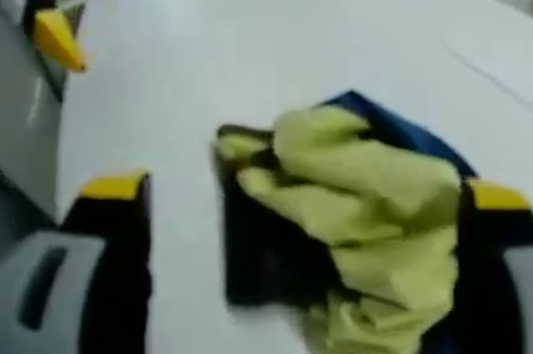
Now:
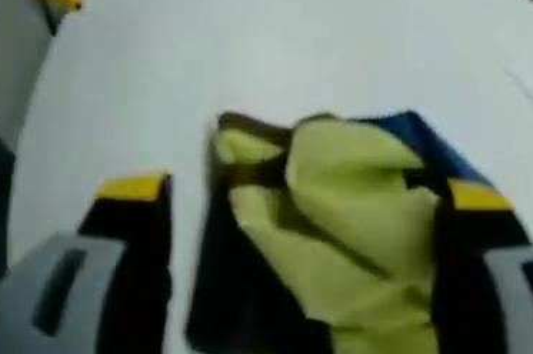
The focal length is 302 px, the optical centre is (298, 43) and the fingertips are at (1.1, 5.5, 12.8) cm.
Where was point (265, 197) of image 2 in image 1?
[263, 173]
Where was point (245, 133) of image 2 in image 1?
[239, 137]
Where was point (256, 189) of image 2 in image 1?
[255, 169]
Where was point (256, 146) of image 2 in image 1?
[249, 143]
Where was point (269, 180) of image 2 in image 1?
[264, 163]
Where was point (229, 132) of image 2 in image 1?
[227, 137]
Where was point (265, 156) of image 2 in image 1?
[257, 148]
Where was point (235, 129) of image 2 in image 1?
[231, 135]
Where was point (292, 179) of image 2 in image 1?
[279, 152]
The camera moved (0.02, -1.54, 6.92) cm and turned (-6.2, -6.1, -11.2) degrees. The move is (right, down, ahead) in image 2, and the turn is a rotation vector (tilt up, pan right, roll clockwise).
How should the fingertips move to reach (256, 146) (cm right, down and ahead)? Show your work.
Same point in image 1: (249, 143)
Lens distortion: small
Corrected for the turn = (249, 143) rotated by (6.2, 6.1, 11.2) degrees = (268, 99)
Disparity in y = 99 - 146 = -47 px
Pixels from centre = 99 - 43 = 56 px
Depth = (focal length * move down - pixels from centre * move ahead) / disparity = (302 * (-1.54) - 56 * 6.92) / (-47) = (-465.08 - 387.52) / (-47) = -852.6 / (-47) = 18.1 cm
Right of the camera: about -2.6 cm
Down from the camera: about 6.5 cm
Offset = (right, down, depth) - fingertips = (-2.6, 6.5, 18.1) - (1.1, 5.5, 12.8) = (-3.7, 1.0, 5.3) cm
Between the fingers? no
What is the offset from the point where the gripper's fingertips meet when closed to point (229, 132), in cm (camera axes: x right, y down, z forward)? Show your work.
Same point in image 1: (227, 137)
Lens distortion: small
Corrected for the turn = (227, 137) rotated by (6.2, 6.1, 11.2) degrees = (248, 89)
Disparity in y = 89 - 132 = -43 px
Pixels from centre = 89 - 43 = 46 px
Depth = (focal length * move down - pixels from centre * move ahead) / disparity = (302 * (-1.54) - 46 * 6.92) / (-43) = (-465.08 - 318.32) / (-43) = -783.4 / (-43) = 18.2 cm
Right of the camera: about -4.4 cm
Down from the camera: about 5.6 cm
Offset = (right, down, depth) - fingertips = (-4.4, 5.6, 18.2) - (1.1, 5.5, 12.8) = (-5.5, 0.1, 5.4) cm
Between the fingers? no
